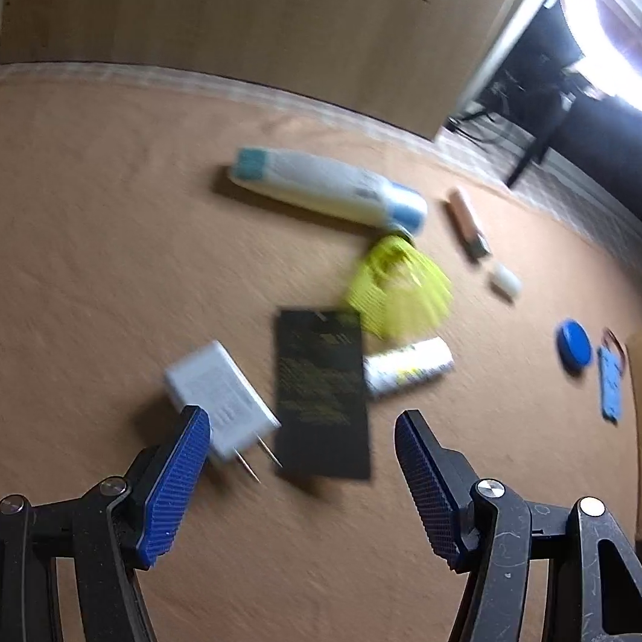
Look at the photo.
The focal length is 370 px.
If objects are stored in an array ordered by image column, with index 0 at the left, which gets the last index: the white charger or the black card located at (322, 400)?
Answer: the black card
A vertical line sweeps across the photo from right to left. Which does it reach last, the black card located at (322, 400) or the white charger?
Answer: the white charger
